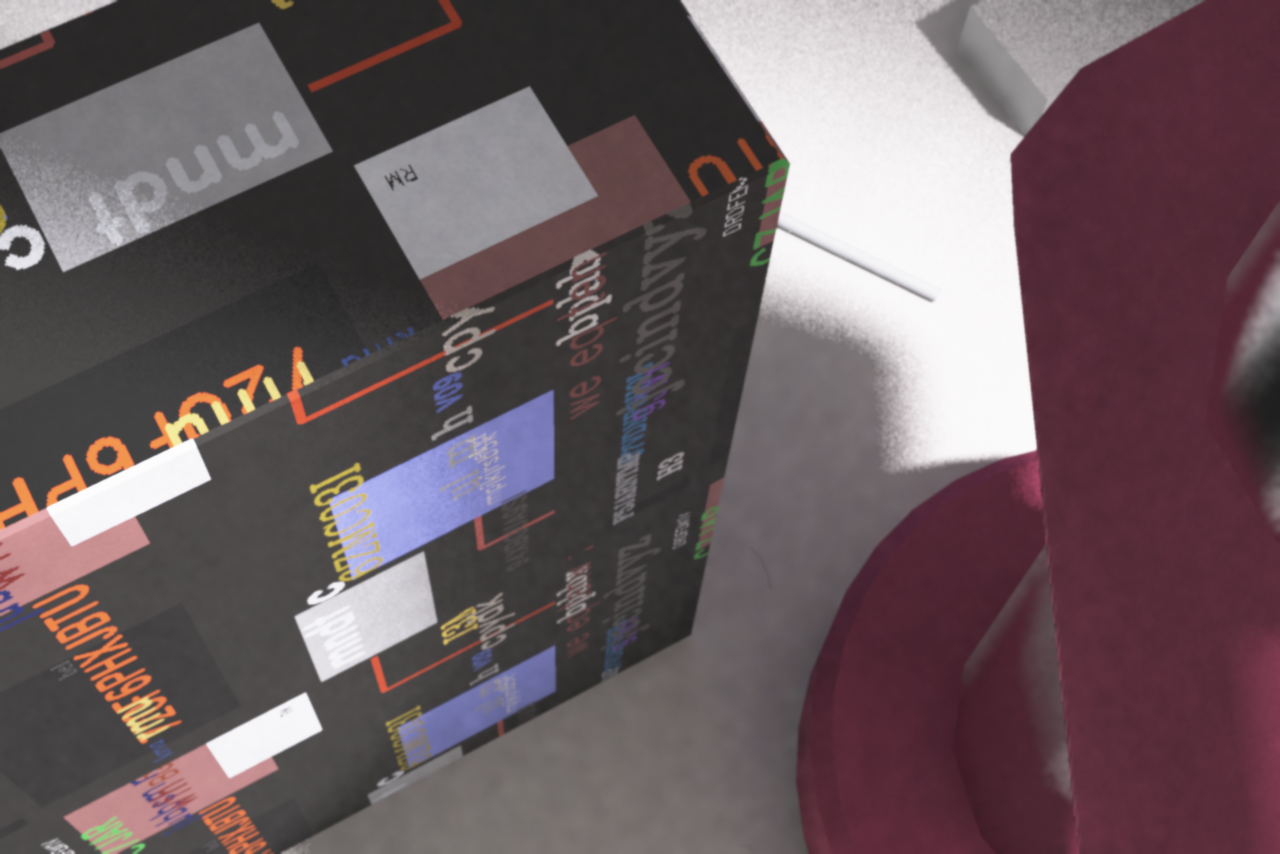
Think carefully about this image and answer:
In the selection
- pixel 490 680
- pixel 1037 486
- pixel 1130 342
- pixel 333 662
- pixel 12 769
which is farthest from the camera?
pixel 1037 486

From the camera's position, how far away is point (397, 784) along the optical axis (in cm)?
42.6

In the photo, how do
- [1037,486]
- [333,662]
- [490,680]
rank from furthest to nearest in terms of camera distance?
[1037,486] > [490,680] > [333,662]

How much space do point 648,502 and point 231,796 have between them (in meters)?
0.099

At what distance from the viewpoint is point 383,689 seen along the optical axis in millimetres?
361

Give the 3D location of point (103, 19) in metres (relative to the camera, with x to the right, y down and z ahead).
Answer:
(-0.071, -0.054, 0.260)

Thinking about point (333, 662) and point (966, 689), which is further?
point (966, 689)

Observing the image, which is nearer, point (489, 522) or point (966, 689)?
point (489, 522)

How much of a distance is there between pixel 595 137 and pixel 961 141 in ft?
0.874

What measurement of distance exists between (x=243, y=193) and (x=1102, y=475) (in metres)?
0.119

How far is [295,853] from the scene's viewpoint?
426mm

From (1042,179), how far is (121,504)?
0.458ft

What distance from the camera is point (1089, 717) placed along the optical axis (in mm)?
259

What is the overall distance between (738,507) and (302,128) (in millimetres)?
226

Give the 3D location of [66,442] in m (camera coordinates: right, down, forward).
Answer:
(-0.069, 0.002, 0.236)

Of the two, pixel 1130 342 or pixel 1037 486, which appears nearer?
pixel 1130 342

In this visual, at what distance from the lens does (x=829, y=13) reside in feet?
1.699

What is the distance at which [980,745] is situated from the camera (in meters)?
0.383

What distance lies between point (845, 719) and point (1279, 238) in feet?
0.653

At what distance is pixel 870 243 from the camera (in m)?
0.491

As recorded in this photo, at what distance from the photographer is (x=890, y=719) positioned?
407mm

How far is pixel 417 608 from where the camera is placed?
33.2 centimetres

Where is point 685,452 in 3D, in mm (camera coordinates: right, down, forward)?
(8, 4, 335)
